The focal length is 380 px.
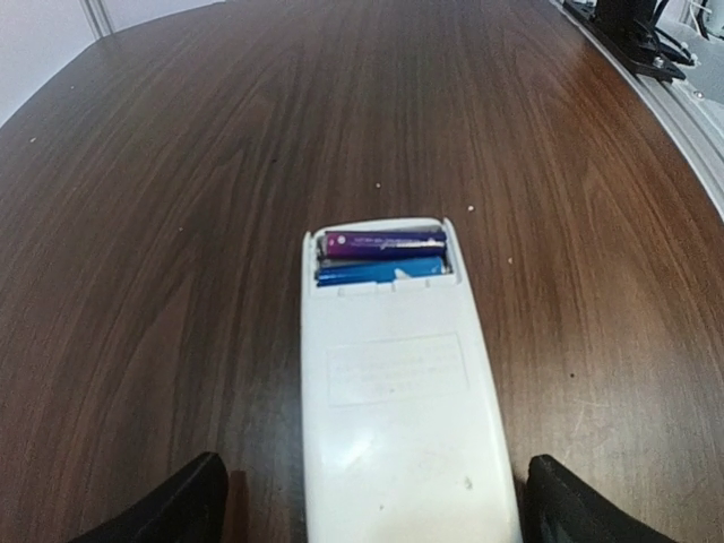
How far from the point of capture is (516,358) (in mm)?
119

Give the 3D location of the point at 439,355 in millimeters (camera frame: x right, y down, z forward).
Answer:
(19, 20, 104)

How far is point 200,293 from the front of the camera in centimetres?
14.1

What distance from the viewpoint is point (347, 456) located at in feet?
0.292

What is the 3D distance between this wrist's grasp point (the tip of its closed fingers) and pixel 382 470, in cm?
0.9

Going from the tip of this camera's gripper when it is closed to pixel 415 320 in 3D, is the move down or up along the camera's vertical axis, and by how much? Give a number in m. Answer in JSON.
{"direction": "up", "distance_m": 0.042}

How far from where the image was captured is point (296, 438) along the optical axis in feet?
0.358

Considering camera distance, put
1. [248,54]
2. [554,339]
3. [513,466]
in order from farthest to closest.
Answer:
[248,54]
[554,339]
[513,466]

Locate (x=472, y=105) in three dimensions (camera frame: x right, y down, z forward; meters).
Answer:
(0.060, -0.105, 0.205)

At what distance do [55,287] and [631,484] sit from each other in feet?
0.846

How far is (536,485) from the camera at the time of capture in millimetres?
85

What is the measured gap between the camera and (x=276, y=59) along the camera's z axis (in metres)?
0.261

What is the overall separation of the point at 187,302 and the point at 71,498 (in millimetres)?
92

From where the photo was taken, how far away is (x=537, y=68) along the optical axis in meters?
0.237

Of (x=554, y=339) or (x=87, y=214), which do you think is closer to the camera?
(x=554, y=339)

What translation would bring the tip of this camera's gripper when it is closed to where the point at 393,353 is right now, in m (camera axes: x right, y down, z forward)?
(0.005, -0.033, 0.012)

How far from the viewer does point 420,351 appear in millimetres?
105

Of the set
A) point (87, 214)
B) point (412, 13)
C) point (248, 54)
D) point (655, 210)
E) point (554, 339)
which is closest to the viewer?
point (554, 339)

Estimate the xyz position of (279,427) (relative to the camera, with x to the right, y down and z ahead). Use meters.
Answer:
(-0.029, 0.045, 0.111)

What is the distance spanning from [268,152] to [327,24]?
21.2 centimetres

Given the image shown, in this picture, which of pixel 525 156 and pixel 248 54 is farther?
pixel 248 54

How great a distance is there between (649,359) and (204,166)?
226 millimetres

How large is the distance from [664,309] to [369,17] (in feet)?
1.144

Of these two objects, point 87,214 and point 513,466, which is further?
point 87,214

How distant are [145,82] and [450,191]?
302 mm

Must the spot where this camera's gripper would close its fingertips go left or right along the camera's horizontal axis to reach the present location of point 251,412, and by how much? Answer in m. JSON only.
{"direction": "left", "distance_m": 0.040}

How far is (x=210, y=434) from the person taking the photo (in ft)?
0.361
